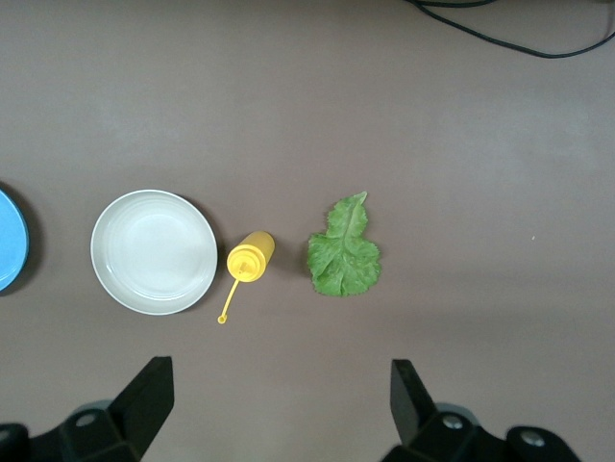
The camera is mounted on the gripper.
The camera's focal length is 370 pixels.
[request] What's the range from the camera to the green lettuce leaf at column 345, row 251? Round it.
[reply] About 58 cm.
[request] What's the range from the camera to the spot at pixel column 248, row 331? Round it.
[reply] About 62 cm.
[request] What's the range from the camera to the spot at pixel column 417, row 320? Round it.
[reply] About 61 cm.
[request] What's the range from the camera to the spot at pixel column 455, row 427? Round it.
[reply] About 10 cm.
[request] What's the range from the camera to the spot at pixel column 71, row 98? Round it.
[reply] About 57 cm.
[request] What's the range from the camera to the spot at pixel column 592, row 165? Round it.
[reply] About 57 cm.
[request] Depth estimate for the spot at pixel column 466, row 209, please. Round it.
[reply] Around 59 cm.
